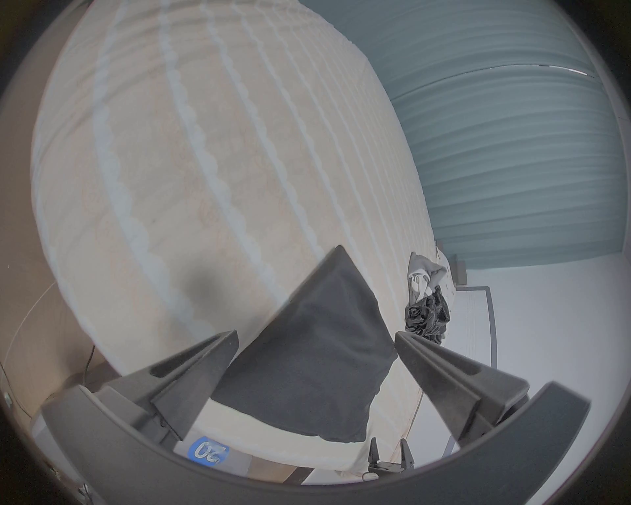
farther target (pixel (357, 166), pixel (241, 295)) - Pixel (357, 166)
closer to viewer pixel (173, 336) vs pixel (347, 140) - Pixel (173, 336)
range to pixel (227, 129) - 13.7 cm
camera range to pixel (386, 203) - 41.7 cm
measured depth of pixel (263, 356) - 13.2 cm
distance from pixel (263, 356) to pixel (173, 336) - 7.6 cm
